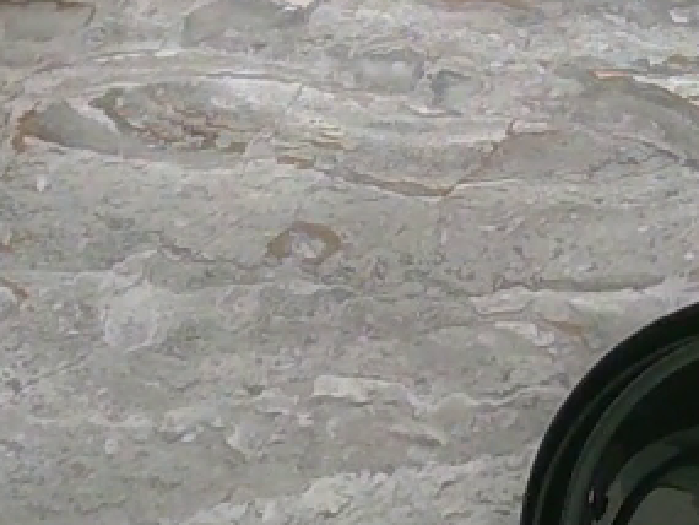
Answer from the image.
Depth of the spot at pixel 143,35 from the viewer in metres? Estimated at 0.250 meters.
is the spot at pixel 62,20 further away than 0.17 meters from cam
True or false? True.
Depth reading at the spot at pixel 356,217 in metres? 0.204 meters from the camera.
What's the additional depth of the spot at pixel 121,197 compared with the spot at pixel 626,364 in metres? Something like 0.071 meters.
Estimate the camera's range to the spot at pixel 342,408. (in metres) Its depth is about 0.175 meters.
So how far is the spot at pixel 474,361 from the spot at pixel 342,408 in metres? The distance is about 0.026 meters.
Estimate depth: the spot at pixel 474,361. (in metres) It's 0.179 meters away.
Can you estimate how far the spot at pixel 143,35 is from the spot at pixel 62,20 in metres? roughly 0.022 meters
